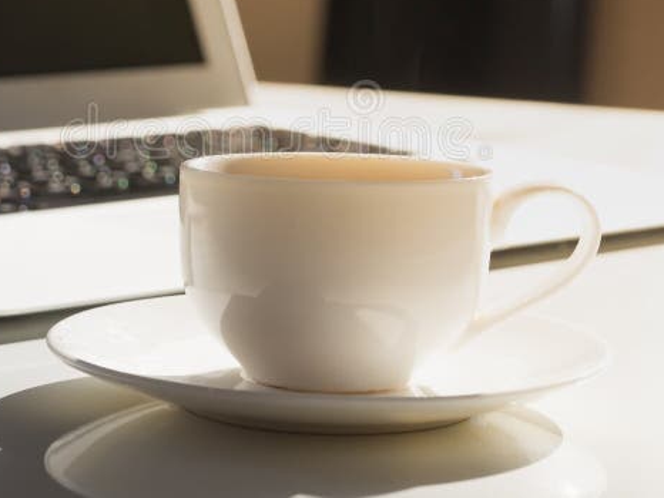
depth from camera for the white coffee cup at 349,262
58.3 centimetres
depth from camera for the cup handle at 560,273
62.3 centimetres
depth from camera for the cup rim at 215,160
62.3 centimetres
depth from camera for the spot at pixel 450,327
60.6 centimetres
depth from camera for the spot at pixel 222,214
59.4 centimetres
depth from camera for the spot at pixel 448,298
59.8 centimetres
